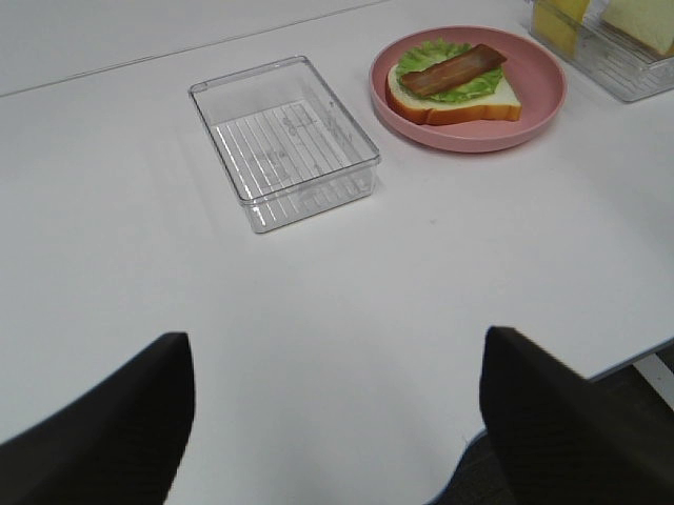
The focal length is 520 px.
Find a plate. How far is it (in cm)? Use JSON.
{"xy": [534, 74], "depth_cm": 58.9}
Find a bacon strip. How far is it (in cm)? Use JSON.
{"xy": [453, 73], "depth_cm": 56.8}
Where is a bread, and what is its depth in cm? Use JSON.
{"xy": [499, 105], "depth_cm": 54.5}
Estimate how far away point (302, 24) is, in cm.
71.4
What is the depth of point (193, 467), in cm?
34.2
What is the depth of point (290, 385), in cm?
37.6
